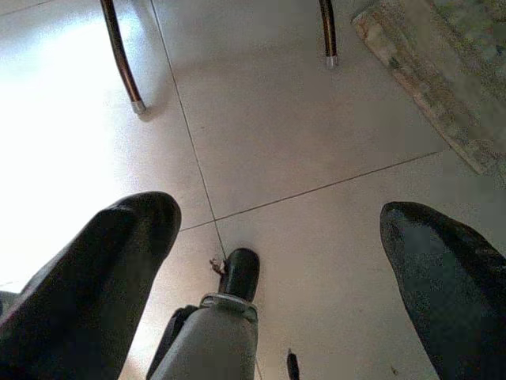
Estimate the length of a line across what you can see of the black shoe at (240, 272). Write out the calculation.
True span ≈ 6.6 cm
Endpoints: (224, 269), (258, 277)
Span in the image = √((258 - 224)² + (277 - 269)²) = 35 px
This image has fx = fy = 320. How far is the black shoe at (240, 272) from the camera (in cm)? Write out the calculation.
Depth = focal length · true span / span in the image = 320 · 6.6 / 35 = 60.3 cm
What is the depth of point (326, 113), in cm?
64.9
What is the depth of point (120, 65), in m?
0.578
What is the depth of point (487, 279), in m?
0.061
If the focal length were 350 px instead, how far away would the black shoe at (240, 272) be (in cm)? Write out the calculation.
Depth = focal length · true span / span in the image = 350 · 6.6 / 35 = 66.0 cm
